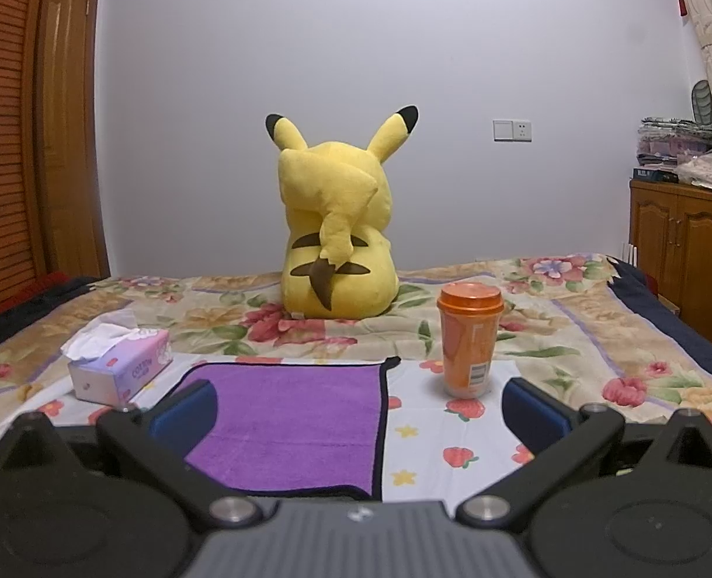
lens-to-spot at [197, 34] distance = 1.62 meters
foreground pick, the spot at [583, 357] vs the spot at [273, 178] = The spot at [583, 357]
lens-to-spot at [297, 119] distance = 1.72 meters
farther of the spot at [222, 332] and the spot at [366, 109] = The spot at [366, 109]
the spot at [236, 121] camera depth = 1.73 meters
